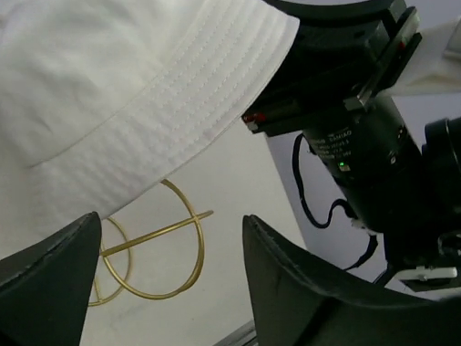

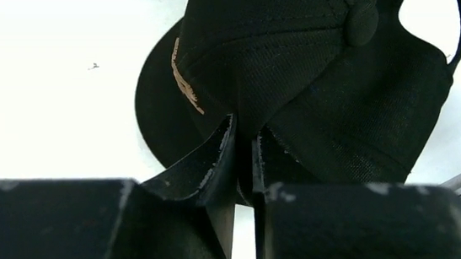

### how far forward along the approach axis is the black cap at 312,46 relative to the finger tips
0.011 m

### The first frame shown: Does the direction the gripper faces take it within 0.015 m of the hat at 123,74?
No

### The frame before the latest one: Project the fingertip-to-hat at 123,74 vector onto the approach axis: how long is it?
0.082 m

